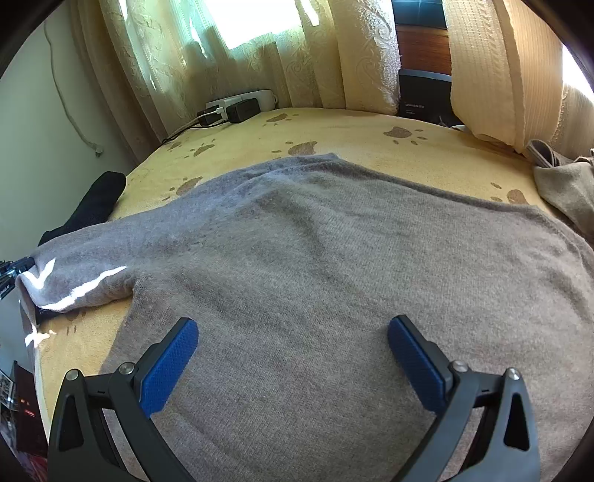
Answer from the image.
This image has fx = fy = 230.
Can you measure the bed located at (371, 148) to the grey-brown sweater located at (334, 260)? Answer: 16.6 cm
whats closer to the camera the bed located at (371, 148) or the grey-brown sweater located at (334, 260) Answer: the grey-brown sweater
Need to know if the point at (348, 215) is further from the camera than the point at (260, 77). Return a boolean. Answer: false
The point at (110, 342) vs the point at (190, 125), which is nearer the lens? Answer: the point at (110, 342)
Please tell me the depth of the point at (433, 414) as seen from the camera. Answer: 7.2 cm
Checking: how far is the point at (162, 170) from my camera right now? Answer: 34.8 cm
